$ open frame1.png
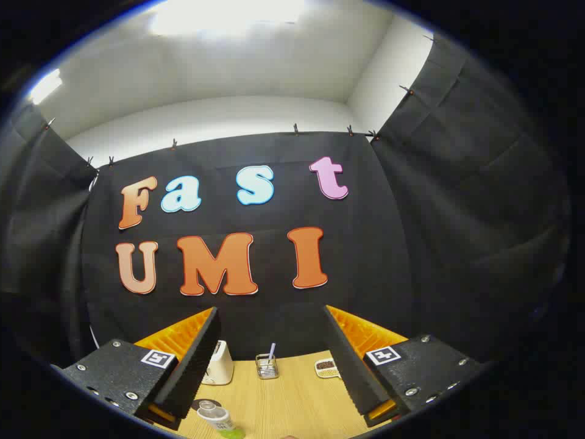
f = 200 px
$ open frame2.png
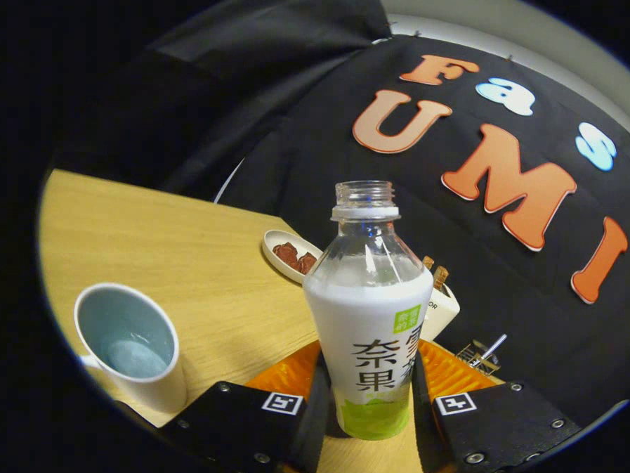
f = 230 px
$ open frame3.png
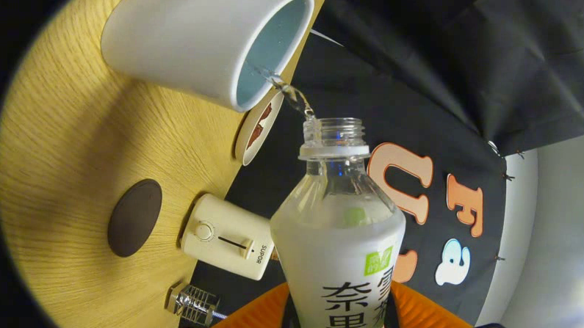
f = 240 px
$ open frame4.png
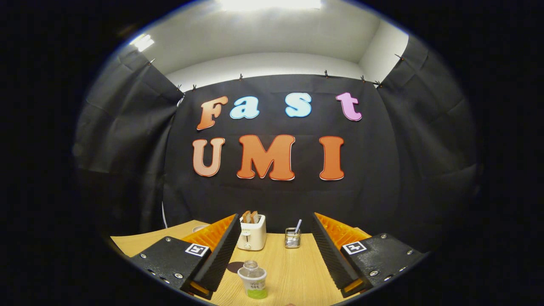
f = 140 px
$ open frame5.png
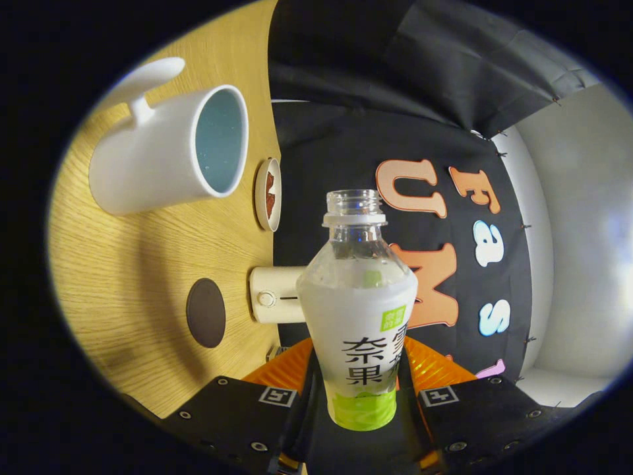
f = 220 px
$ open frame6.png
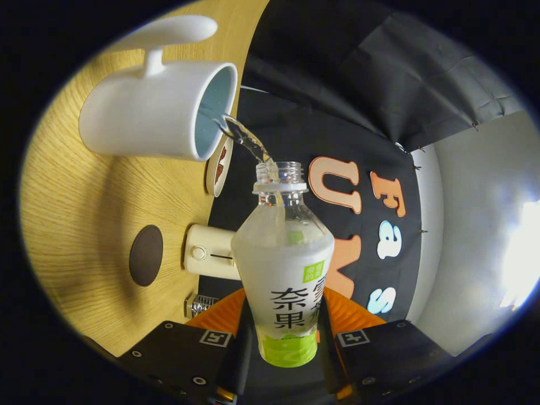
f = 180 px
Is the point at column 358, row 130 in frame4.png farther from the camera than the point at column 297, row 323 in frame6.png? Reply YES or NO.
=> YES
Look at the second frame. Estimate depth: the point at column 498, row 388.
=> Approx. 47 millimetres
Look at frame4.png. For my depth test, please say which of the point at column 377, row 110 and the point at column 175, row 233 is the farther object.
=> The point at column 377, row 110
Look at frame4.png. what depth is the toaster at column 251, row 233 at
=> Approx. 469 millimetres
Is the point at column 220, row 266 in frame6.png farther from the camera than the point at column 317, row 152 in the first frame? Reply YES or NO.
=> NO
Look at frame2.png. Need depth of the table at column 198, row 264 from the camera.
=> Approx. 326 millimetres
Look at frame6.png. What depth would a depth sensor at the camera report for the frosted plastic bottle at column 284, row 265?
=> Approx. 78 millimetres
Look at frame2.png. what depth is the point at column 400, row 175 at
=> Approx. 598 millimetres
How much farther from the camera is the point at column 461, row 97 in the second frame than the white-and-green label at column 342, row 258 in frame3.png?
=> 448 millimetres
